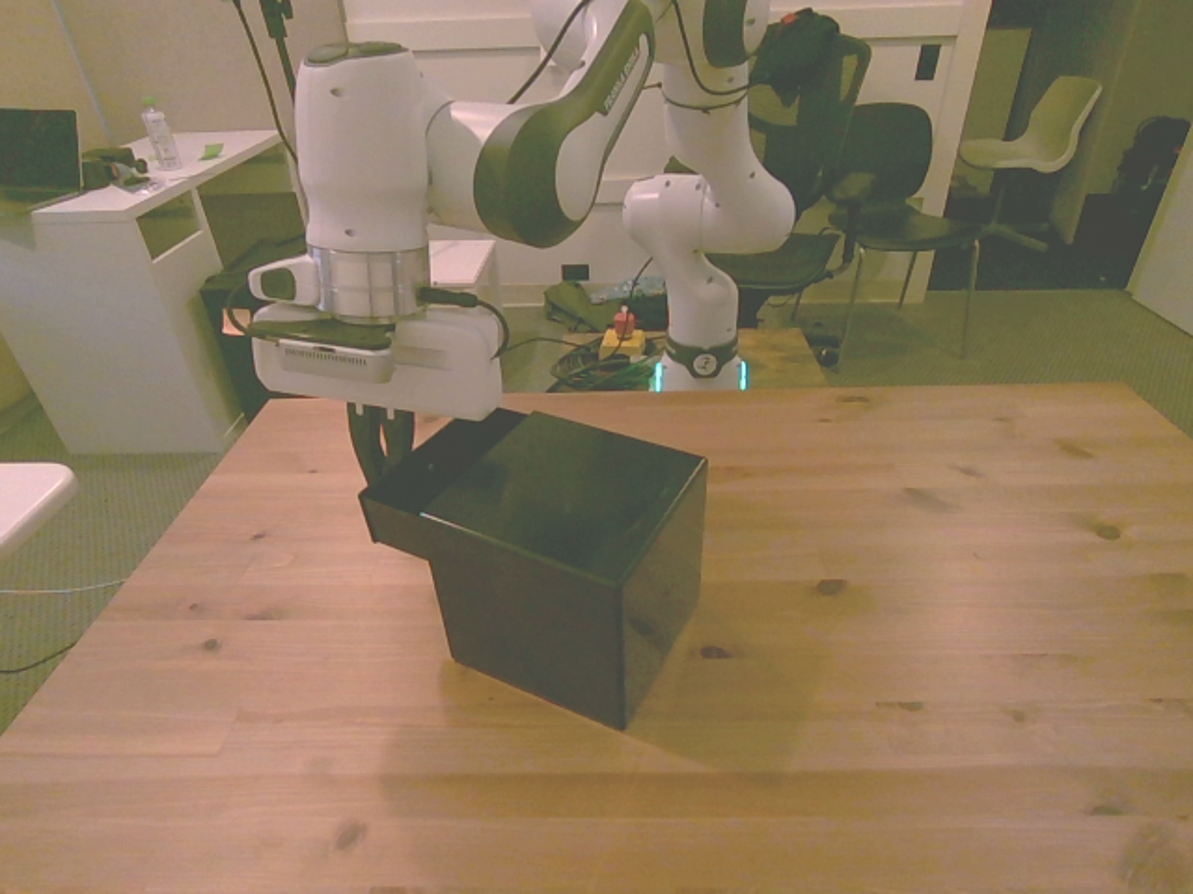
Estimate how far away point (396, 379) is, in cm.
55.7
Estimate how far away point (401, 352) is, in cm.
55.0
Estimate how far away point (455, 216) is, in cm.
55.2
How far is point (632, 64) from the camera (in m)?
0.58
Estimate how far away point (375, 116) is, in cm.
46.8
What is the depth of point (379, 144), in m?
0.47
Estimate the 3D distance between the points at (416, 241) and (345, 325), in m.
0.08
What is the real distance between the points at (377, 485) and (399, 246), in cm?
20.7
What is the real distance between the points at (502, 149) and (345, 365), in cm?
20.2
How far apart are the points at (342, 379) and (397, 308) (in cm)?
8.5
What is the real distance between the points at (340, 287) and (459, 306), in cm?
8.4
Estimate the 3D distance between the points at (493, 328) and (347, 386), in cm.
12.9
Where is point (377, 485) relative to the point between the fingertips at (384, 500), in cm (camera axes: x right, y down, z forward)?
-0.2, -1.4, -1.5
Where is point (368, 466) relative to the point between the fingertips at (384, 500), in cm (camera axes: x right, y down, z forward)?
-0.7, -3.0, -2.4
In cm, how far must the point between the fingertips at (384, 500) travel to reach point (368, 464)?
4.0
